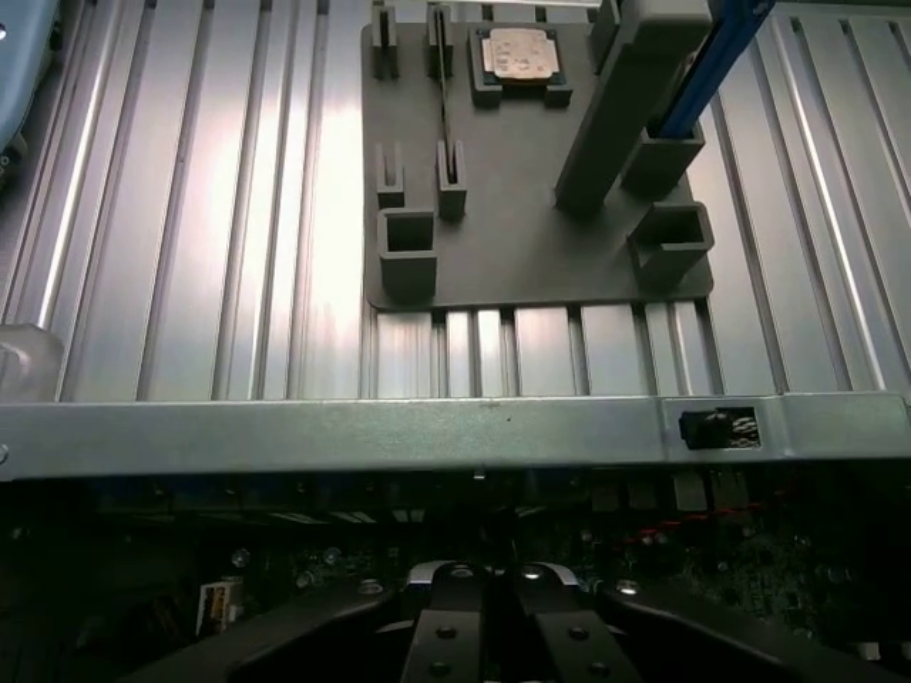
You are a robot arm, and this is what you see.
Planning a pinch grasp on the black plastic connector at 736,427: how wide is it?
1.0 centimetres
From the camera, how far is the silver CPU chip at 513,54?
37.2 centimetres
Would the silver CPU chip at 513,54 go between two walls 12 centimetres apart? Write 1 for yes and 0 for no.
1
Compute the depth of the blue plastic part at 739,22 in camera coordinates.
25.6 centimetres
